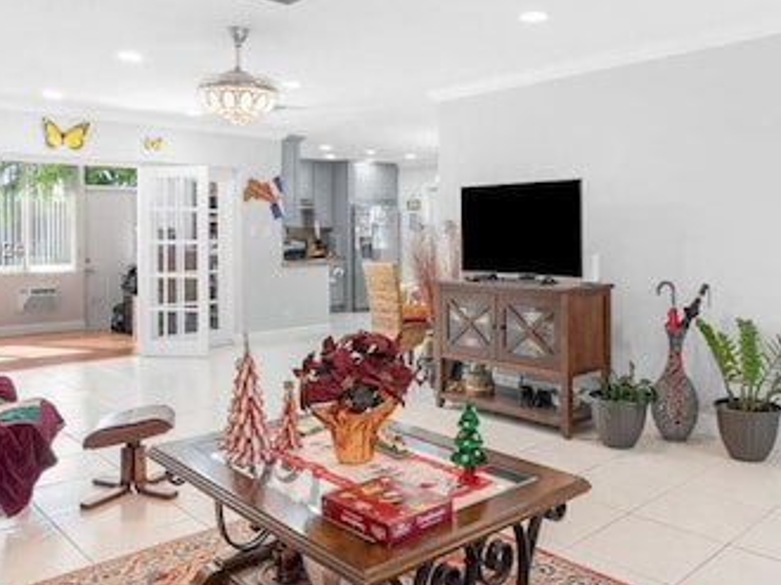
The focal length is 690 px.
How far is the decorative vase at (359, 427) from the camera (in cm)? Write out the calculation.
Edge pixels: (308, 410), (396, 409)
Physical size: about 26.8 cm
Apparent size = sqrt((396 - 308)^2 + (410 - 409)^2) = 88 px
Distance = focal length * physical size / apparent size = 690 * 26.8 / 88 = 210.1 cm
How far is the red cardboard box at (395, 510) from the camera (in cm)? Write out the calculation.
Edge pixels: (320, 510), (453, 510)
Physical size: about 33.4 cm
Apparent size = 453 - 320 = 133 px
Distance = focal length * physical size / apparent size = 690 * 33.4 / 133 = 173.3 cm
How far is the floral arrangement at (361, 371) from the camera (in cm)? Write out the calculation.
Edge pixels: (294, 372), (413, 372)
Physical size: about 35.6 cm
Apparent size = 413 - 294 = 119 px
Distance = focal length * physical size / apparent size = 690 * 35.6 / 119 = 206.4 cm
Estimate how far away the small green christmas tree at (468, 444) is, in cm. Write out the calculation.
Edge pixels: (461, 409), (475, 485)
Physical size: about 22.9 cm
Apparent size = sqrt((475 - 461)^2 + (485 - 409)^2) = 77 px
Distance = focal length * physical size / apparent size = 690 * 22.9 / 77 = 205.2 cm
